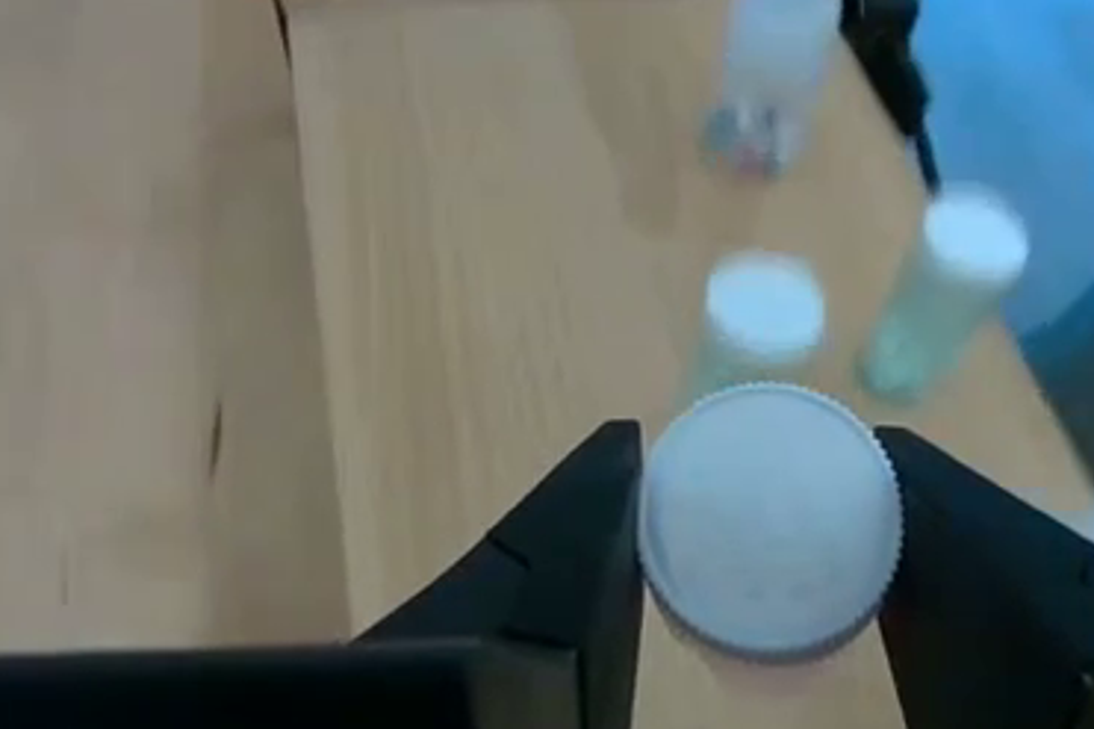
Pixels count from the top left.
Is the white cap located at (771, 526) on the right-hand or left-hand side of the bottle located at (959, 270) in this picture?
Left.
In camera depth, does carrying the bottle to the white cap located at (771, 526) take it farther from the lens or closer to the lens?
Closer.
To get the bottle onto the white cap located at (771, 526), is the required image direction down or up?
Down.
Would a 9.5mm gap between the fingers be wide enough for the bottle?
Nope.
